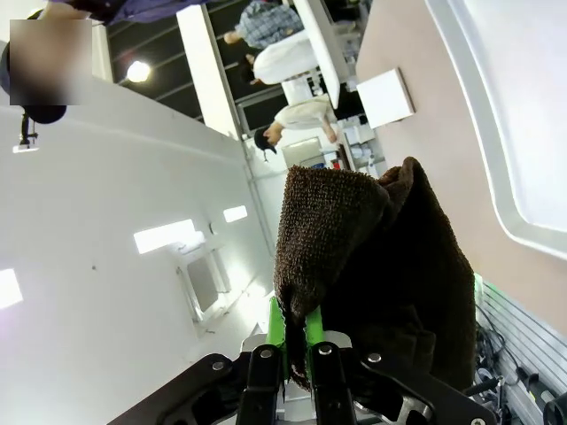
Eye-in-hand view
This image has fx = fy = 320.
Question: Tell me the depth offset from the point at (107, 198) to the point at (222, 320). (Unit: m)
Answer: Close to 1.22 m.

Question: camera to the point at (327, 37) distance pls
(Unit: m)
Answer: That's 1.74 m.

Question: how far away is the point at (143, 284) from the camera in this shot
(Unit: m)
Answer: About 2.33 m from the camera.

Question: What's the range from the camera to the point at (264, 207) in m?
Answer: That's 6.41 m.

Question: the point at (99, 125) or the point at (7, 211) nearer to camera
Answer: The point at (7, 211) sits closer.

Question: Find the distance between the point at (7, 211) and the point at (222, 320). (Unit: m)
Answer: About 2.59 m.

